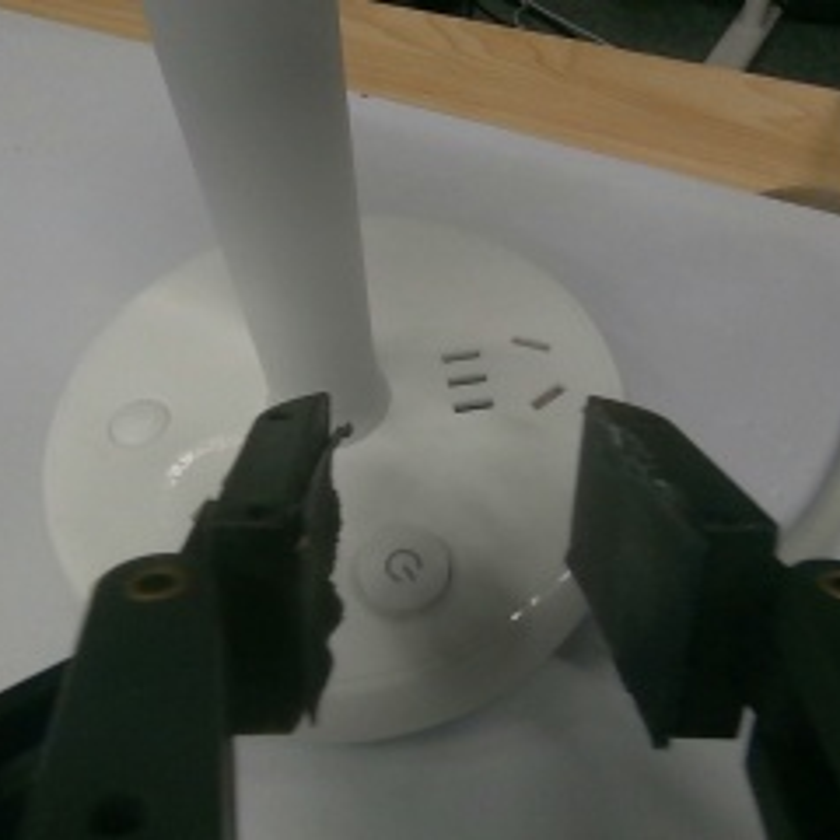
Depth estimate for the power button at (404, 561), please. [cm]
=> Somewhere near 13 cm.
